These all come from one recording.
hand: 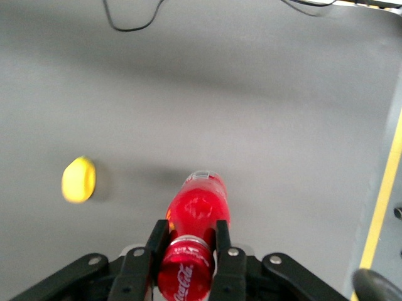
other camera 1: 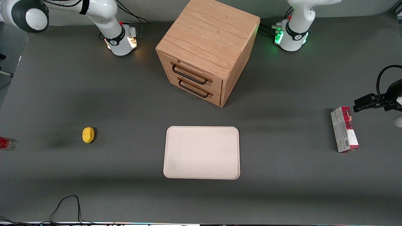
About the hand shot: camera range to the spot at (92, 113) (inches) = 19.2
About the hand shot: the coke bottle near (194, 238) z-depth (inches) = 5.0
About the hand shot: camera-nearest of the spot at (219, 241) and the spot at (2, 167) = spot at (219, 241)
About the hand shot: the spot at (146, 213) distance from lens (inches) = 20.0
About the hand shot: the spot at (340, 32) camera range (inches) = 18.2
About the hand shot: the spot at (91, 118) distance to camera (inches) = 19.3
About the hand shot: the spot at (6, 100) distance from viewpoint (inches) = 19.2
